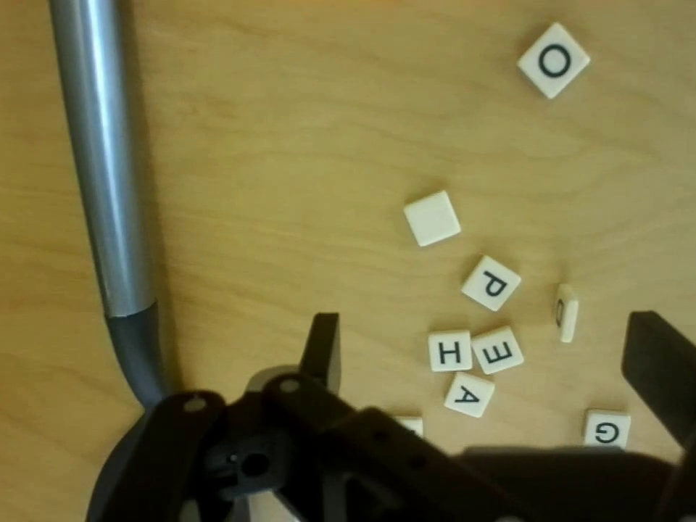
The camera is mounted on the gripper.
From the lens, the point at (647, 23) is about 18.1 cm away.
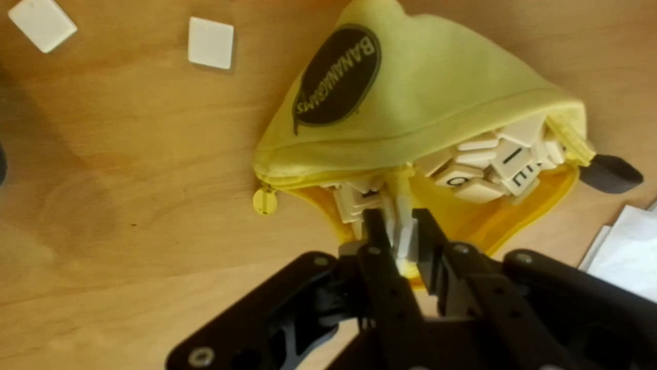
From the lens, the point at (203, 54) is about 16.9 cm away.
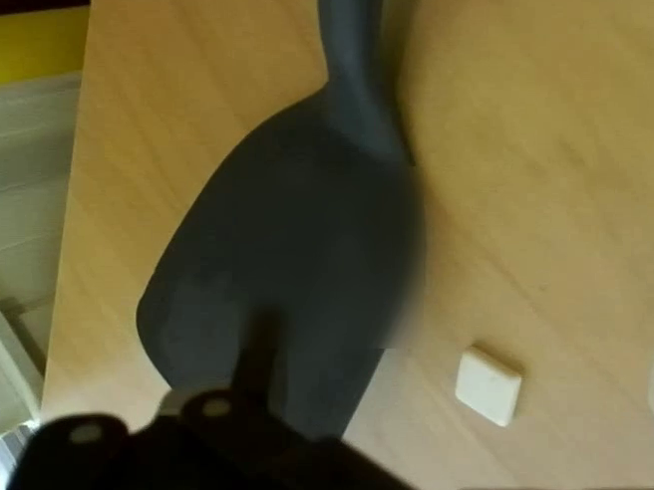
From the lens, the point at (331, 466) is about 9.2 cm away.
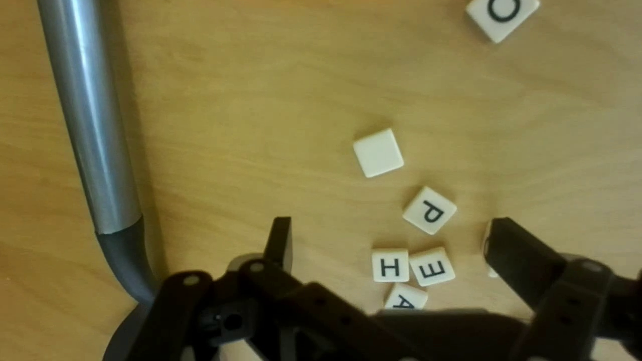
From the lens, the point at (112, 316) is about 24.7 cm away.
